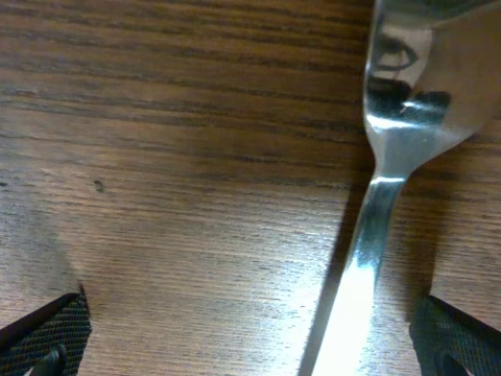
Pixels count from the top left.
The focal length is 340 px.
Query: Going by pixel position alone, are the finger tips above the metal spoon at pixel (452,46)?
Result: no
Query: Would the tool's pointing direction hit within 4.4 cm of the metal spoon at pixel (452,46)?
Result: no
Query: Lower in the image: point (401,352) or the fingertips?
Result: point (401,352)
